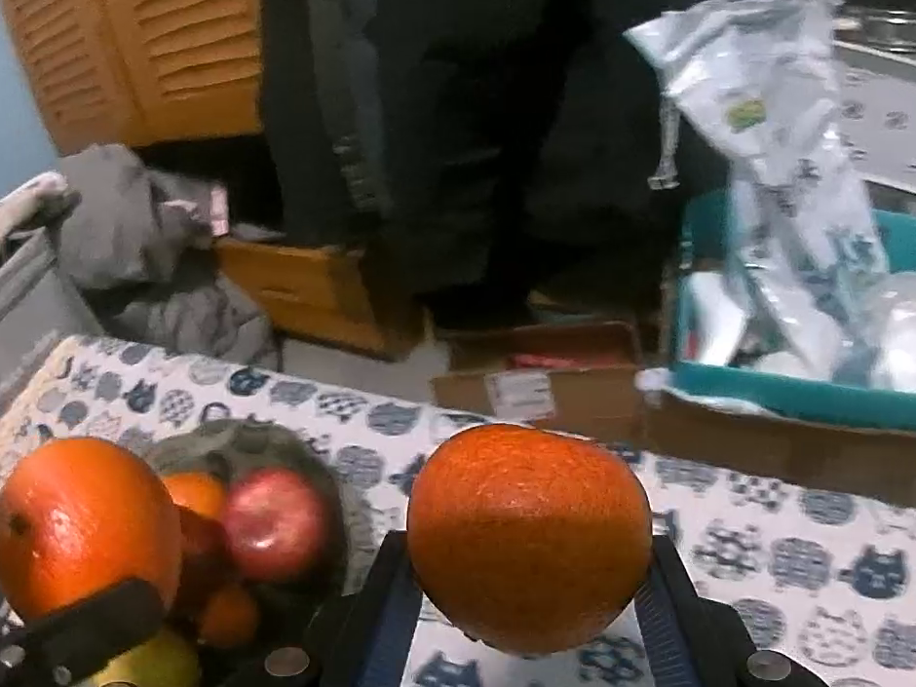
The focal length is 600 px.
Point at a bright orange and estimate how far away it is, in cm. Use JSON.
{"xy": [527, 528], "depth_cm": 9.8}
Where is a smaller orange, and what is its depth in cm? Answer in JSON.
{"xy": [229, 621], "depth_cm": 31.5}
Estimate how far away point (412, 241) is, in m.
0.581
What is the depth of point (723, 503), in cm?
35.5
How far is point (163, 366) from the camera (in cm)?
49.0
